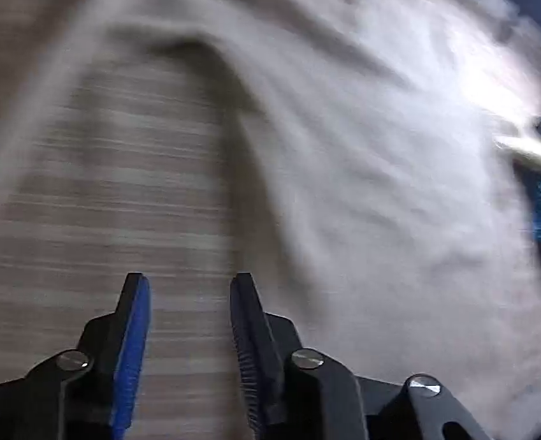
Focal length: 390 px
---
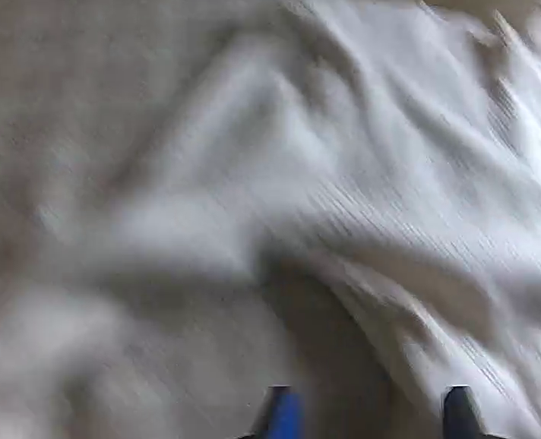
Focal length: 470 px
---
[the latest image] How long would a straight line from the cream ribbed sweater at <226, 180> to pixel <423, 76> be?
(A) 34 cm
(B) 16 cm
(B) 16 cm
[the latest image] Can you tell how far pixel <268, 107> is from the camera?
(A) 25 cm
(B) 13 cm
(A) 25 cm
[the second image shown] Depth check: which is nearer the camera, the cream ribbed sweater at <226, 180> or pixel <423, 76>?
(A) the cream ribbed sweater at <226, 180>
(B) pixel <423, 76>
(A) the cream ribbed sweater at <226, 180>
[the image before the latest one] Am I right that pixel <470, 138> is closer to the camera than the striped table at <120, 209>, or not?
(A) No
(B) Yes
(A) No
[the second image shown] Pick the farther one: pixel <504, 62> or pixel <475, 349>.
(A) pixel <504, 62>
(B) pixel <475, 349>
(A) pixel <504, 62>
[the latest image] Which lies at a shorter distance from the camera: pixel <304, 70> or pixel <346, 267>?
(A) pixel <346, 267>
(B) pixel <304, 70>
(A) pixel <346, 267>
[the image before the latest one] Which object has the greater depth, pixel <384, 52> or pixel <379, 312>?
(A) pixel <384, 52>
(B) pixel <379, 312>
(A) pixel <384, 52>
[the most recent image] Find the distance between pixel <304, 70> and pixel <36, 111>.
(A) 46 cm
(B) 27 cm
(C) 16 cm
(C) 16 cm
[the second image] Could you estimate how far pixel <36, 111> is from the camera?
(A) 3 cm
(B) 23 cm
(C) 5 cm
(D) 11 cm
(B) 23 cm
